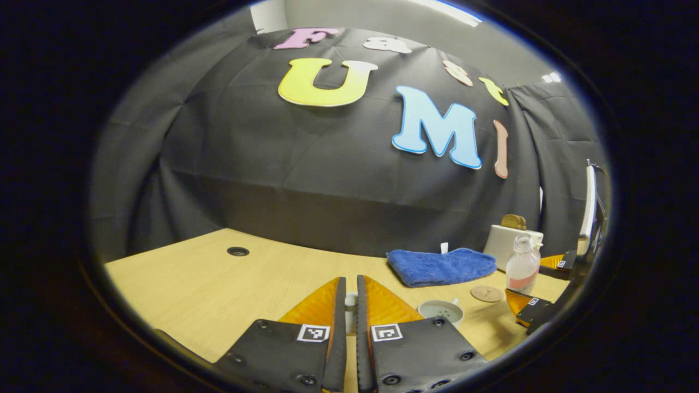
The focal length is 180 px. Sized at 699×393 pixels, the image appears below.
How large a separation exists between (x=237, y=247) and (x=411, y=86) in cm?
87.7

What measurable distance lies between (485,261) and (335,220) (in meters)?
0.531

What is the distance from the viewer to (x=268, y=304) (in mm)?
201

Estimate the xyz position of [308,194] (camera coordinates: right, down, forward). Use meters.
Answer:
(-0.119, -0.021, 0.495)

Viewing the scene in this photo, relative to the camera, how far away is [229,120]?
44.0cm

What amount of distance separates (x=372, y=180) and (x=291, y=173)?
0.796 feet

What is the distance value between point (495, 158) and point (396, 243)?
62.8cm

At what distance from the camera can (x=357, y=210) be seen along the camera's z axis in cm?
51.5

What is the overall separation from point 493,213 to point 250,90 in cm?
112.7

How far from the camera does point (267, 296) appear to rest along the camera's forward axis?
0.221 metres

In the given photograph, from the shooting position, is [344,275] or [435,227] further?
[435,227]

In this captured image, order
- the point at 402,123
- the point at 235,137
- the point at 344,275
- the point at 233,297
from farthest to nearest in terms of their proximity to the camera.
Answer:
1. the point at 402,123
2. the point at 235,137
3. the point at 344,275
4. the point at 233,297

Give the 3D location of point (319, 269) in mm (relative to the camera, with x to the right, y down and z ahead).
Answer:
(-71, 183, 375)

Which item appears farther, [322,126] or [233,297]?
[322,126]

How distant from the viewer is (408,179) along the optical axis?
528mm

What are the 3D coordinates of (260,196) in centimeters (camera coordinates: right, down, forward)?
(-26.9, -1.6, 47.9)

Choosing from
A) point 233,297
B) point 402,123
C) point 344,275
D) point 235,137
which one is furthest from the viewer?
point 402,123

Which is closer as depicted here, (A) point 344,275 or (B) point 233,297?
(B) point 233,297

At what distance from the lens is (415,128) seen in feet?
1.735

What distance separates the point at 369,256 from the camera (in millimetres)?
530

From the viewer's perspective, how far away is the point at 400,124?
1.729 feet

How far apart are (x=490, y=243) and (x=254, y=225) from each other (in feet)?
2.823

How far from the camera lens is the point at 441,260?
44.4cm
